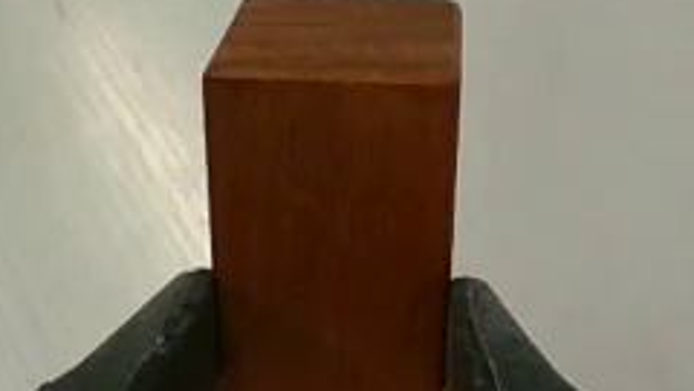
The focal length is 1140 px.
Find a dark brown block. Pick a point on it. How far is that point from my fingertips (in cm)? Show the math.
Where the fingertips would meet: pixel (330, 303), depth ≈ 14.9 cm
Dark brown block: pixel (328, 94), depth ≈ 13.3 cm
Ahead = object depth - fingertip depth = 13.3 - 14.9 = -1.6 cm
Right of the fingertips ≈ 0.0 cm
Down from the fingertips ≈ -2.6 cm
Distance = sqrt(ahead^2 + right^2 + down^2) = sqrt((-1.6)^2 + 0.0^2 + (-2.6)^2) = 3.1 cm
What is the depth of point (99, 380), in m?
0.104
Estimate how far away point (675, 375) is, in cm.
37.8
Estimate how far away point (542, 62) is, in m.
0.418
